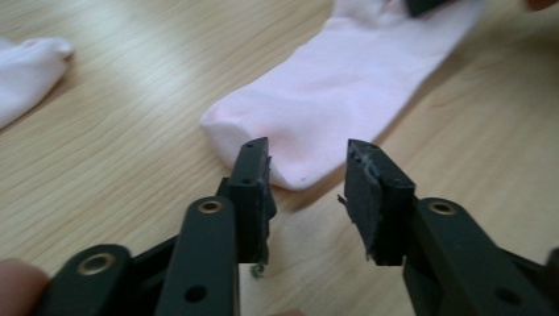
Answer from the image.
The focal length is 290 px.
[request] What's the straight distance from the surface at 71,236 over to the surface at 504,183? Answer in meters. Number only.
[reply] 0.196
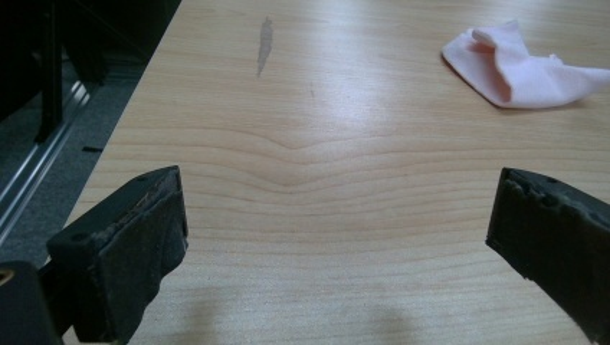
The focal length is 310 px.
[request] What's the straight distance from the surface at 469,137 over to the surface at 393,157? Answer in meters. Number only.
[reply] 0.056
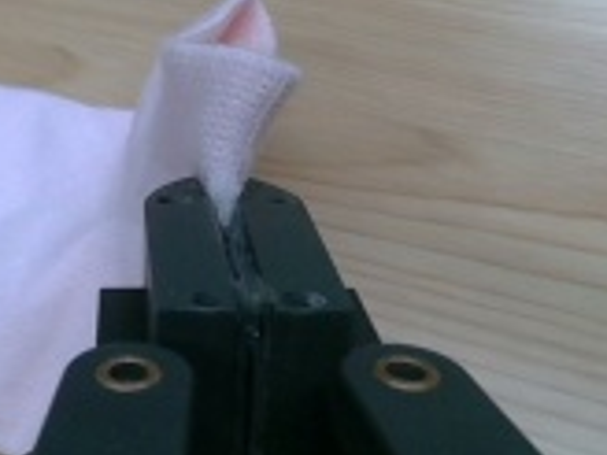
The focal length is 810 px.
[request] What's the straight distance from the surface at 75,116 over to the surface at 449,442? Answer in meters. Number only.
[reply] 0.125
